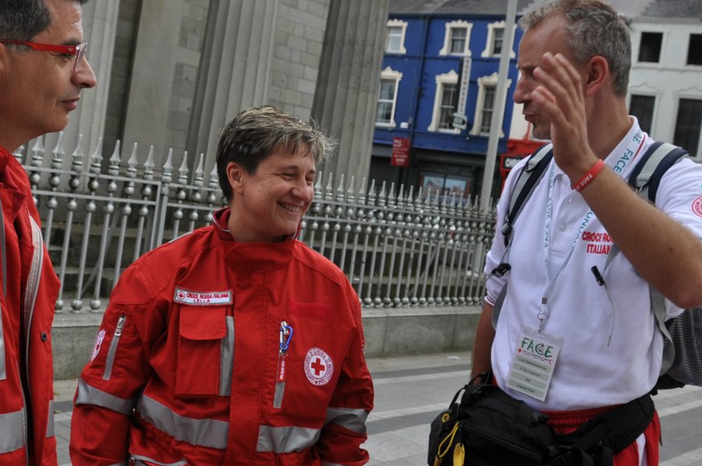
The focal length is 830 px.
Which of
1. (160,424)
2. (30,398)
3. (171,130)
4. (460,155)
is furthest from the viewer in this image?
(460,155)

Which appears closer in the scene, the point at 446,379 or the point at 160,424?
the point at 160,424

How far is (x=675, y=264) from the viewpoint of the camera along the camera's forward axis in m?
1.99

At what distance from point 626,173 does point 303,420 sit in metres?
1.13

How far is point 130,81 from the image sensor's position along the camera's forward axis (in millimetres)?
13270

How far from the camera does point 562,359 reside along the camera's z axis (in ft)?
7.39

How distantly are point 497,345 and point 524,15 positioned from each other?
96 cm

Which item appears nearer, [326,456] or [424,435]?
[326,456]

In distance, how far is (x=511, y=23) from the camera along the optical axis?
1657 cm

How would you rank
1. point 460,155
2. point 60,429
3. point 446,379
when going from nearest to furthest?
point 60,429 < point 446,379 < point 460,155

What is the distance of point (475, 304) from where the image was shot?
11052 millimetres

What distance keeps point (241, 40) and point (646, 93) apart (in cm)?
2972

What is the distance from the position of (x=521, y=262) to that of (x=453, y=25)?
128 feet

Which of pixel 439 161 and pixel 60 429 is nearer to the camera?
pixel 60 429

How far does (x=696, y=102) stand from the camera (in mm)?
35202

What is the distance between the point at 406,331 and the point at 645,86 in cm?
2999

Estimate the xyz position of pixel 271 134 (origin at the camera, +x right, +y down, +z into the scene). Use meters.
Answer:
(-0.24, -0.29, 2.48)

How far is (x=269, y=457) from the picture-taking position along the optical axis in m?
2.32

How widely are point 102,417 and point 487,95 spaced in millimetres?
38063

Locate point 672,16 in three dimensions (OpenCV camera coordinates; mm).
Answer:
(13403, -9077, 35657)

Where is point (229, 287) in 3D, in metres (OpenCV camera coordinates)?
(-0.35, 0.16, 2.39)

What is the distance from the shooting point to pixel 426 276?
404 inches

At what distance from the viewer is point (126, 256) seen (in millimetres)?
8163
